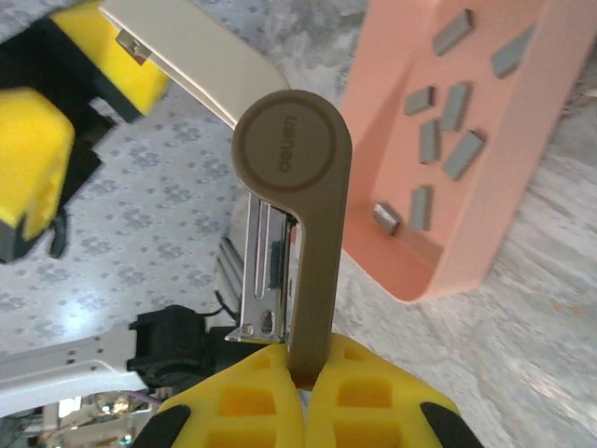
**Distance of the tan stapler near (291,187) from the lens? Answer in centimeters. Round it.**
It's roughly 7 centimeters from the lens.

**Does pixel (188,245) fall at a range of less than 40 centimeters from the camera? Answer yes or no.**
No.

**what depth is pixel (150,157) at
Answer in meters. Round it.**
The camera is 0.65 meters from pixel (150,157).

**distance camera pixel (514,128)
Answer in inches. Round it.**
Somewhere near 6 inches.

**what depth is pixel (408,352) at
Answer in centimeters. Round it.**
I'd say 24 centimeters.

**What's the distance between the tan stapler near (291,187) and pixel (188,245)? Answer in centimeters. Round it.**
It comes to 69 centimeters.

